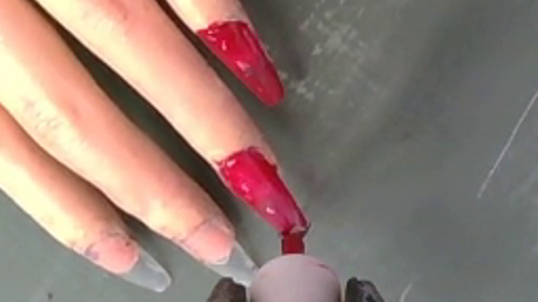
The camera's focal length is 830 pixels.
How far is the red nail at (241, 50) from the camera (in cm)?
16.8
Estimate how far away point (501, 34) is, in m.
0.168
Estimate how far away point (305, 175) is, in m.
0.186
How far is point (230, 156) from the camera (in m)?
0.167
